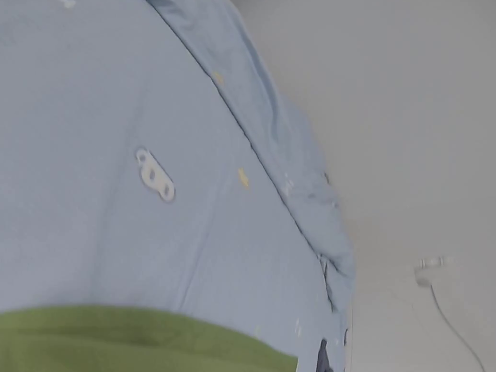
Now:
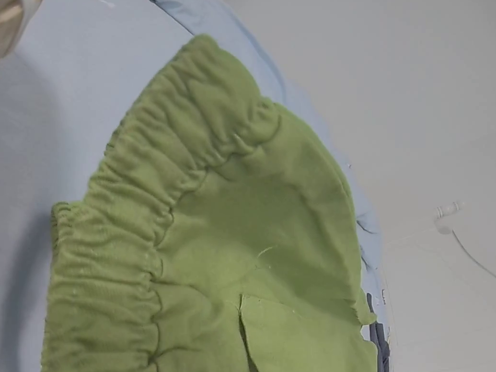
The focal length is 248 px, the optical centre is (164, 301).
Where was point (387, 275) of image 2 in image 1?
[355, 315]
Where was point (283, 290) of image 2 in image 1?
out of view
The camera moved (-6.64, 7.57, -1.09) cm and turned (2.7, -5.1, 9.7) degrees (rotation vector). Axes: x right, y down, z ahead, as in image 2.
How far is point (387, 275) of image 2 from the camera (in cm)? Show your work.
Match in image 1: (355, 315)
Lens distortion: too large to triangulate
Depth by eye ≈ 95.2 cm
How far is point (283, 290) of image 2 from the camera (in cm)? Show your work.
Match in image 1: out of view, so can't triangulate
Depth by eye ≈ 14.9 cm
